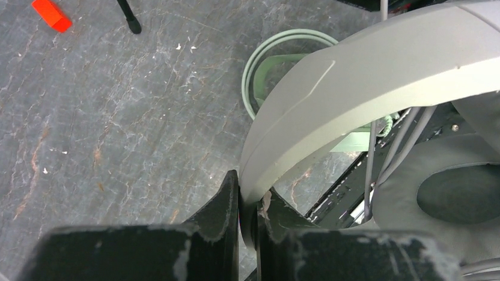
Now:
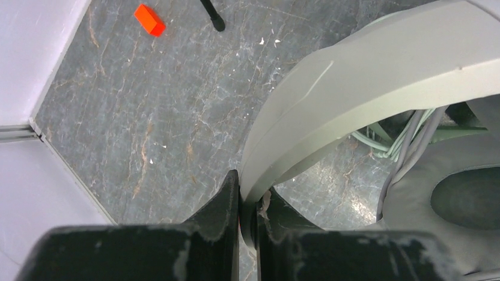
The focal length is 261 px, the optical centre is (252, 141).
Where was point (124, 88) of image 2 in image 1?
[10, 86]
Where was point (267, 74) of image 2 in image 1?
[184, 77]
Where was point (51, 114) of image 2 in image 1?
out of view
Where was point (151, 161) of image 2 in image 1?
[45, 171]
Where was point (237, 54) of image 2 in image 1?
[154, 57]
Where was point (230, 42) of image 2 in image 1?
[146, 45]
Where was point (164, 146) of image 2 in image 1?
[65, 152]
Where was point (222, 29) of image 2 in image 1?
[138, 32]
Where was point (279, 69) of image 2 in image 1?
[195, 73]
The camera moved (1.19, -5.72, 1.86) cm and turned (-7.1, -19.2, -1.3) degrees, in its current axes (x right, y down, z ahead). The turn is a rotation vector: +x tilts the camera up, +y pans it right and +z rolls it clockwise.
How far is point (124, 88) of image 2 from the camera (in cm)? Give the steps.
In image 1: (10, 86)
Lens distortion: small
Without the rotation = (10, 86) rotated by (7.1, 19.2, 1.3) degrees = (135, 62)
Parallax in y = 62 − 88 = -26 px
Pixels from centre = 62 − 141 = -79 px
Depth = (focal length × move down − pixels from centre × move ahead) ÷ parallax = (261 × (-5.72) − (-79) × 1.86) ÷ (-26) = (-1492.92 − (-146.94)) ÷ (-26) = -1345.98 ÷ (-26) = 51.8 cm
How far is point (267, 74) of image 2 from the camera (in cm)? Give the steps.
In image 1: (184, 77)
Lens distortion: small
Without the rotation = (184, 77) rotated by (7.1, 19.2, 1.3) degrees = (274, 43)
Parallax in y = 43 − 74 = -31 px
Pixels from centre = 43 − 141 = -98 px
Depth = (focal length × move down − pixels from centre × move ahead) ÷ parallax = (261 × (-5.72) − (-98) × 1.86) ÷ (-31) = (-1492.92 − (-182.28)) ÷ (-31) = -1310.64 ÷ (-31) = 42.3 cm
